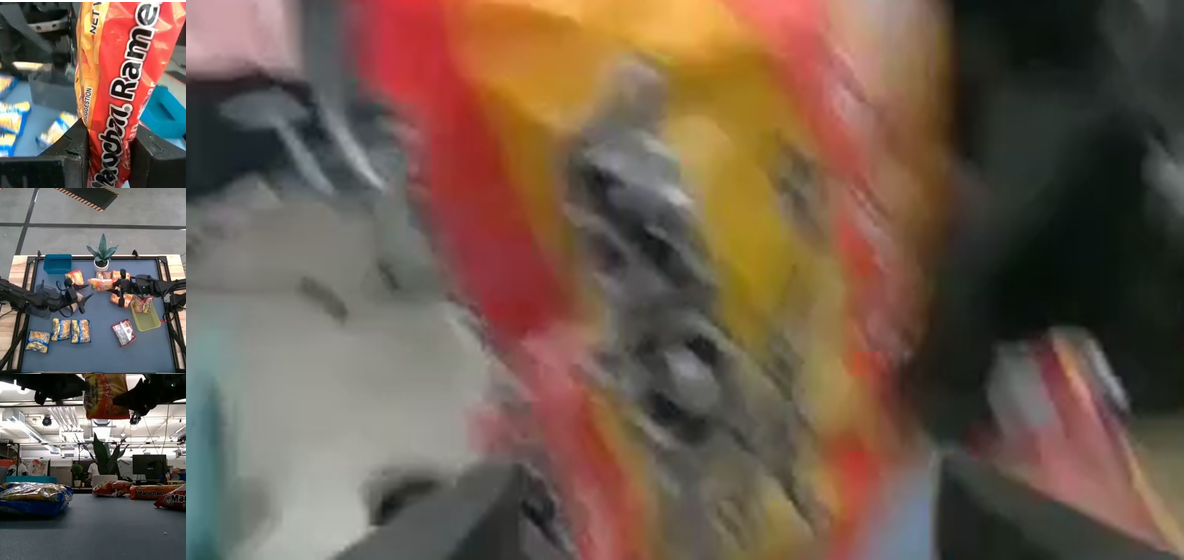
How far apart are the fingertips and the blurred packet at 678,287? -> Close to 2.8 cm.
